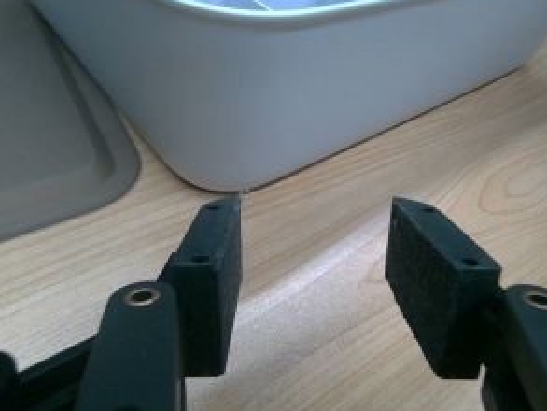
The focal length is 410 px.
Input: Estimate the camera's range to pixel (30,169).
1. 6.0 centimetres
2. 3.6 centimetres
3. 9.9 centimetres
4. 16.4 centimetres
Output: 4. 16.4 centimetres
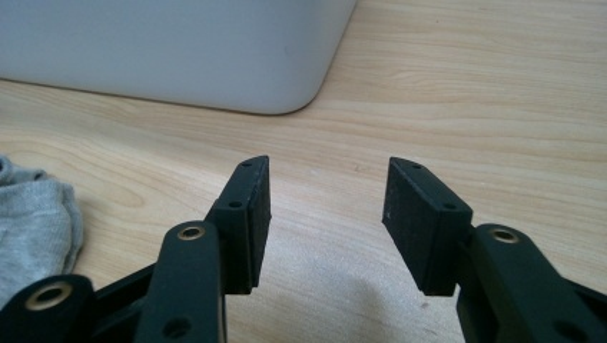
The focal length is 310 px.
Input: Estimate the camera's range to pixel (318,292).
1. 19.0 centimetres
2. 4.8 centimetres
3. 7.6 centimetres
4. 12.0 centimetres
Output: 4. 12.0 centimetres
